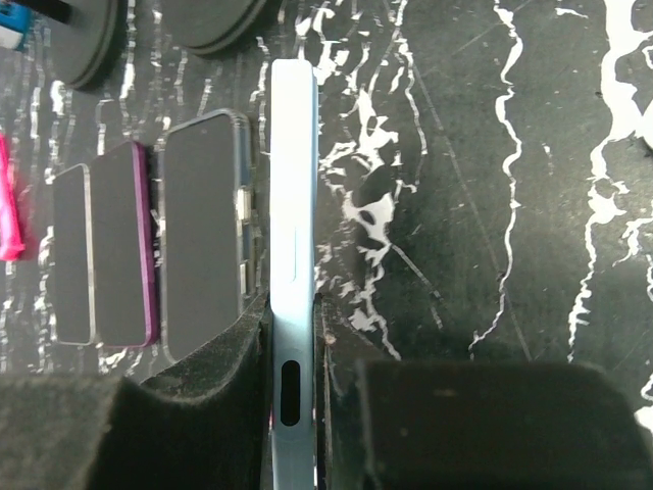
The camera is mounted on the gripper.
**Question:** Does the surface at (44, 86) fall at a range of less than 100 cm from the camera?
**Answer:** Yep

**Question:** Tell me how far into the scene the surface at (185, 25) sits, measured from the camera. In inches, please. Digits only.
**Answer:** 10.6

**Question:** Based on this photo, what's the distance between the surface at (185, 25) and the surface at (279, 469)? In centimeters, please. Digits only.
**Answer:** 25.8

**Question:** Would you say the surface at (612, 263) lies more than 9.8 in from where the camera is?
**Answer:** Nope

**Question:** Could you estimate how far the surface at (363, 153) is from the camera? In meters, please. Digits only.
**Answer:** 0.210

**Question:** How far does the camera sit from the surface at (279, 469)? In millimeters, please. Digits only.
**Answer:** 118

